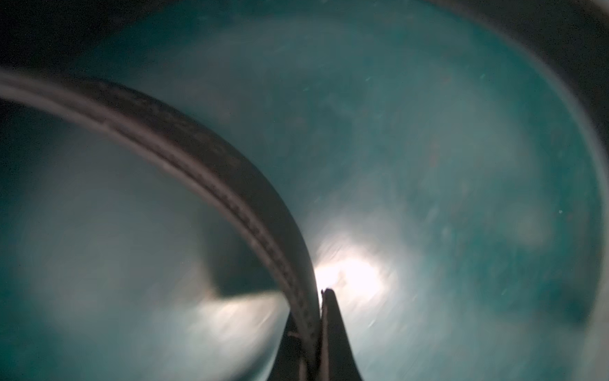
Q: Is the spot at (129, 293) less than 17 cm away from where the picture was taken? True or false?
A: True.
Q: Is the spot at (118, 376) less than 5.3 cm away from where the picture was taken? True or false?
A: False.
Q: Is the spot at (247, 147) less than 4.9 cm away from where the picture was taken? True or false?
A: False.
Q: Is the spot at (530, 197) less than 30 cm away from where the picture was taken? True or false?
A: True.
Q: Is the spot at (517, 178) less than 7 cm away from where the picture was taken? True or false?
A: False.
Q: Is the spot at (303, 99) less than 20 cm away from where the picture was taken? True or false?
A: True.
